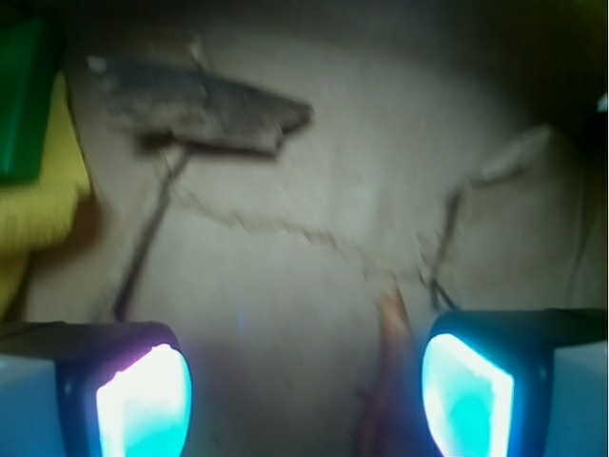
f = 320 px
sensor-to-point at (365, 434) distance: 10.7 centimeters
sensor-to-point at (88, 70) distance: 11.4 centimeters
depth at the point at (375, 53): 11.4 centimeters
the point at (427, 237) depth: 11.3 centimeters
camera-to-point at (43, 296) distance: 10.3 centimeters
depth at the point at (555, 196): 10.8 centimeters
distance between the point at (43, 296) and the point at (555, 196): 18.6 centimeters
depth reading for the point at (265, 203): 11.3 centimeters
